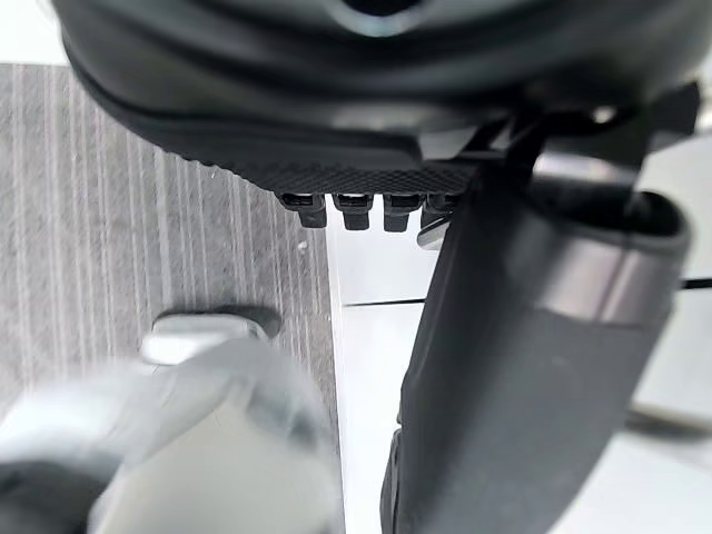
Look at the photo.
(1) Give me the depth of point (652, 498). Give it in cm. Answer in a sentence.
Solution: The z-distance from the camera to point (652, 498) is 11.9 cm.
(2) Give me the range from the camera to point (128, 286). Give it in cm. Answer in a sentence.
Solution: Point (128, 286) appears at a camera distance of 53.7 cm.
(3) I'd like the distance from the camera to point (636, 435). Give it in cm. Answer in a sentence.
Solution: In camera coordinates, point (636, 435) has a depth of 12.5 cm.
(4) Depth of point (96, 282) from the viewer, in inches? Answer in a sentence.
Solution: Point (96, 282) sits 20.7 in from the camera.
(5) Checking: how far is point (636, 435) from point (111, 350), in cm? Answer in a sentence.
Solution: The real-world distance between point (636, 435) and point (111, 350) is approximately 66.3 cm.
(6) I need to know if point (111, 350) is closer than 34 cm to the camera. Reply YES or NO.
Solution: NO.
